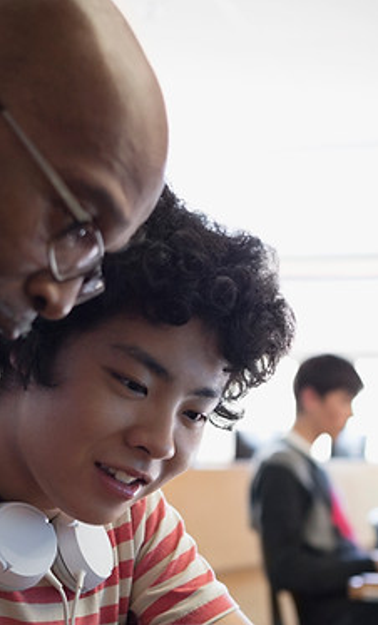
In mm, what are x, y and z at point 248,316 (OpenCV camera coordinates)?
(66, 5, 1403)

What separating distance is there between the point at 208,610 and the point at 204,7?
4.26 m

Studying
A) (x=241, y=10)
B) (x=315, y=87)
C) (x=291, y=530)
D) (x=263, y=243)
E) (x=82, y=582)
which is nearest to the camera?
(x=82, y=582)

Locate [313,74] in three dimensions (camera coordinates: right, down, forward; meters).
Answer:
(0.60, -1.16, 6.27)

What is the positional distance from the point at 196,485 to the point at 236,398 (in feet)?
16.3

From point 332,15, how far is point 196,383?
437 centimetres

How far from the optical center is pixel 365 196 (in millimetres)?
8737

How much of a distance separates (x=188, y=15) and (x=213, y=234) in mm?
4180

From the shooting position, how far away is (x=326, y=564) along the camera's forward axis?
158 inches

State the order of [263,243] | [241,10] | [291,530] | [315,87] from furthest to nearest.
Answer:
[315,87] > [241,10] > [291,530] > [263,243]

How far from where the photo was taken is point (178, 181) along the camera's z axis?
157cm

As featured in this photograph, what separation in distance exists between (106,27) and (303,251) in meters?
8.02

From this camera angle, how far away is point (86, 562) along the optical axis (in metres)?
1.25

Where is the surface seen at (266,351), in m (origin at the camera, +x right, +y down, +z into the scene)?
(0.09, 0.05, 1.46)

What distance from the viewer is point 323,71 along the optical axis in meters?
6.22

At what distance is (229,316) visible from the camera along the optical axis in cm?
139

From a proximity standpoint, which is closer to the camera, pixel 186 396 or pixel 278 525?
pixel 186 396

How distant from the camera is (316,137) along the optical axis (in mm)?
7477

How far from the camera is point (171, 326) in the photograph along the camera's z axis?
4.40 ft

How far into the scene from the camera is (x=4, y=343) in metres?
1.36

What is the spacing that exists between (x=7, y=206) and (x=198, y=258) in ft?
1.27

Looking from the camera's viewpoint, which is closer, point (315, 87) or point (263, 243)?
point (263, 243)

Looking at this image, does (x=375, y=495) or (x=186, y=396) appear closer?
(x=186, y=396)
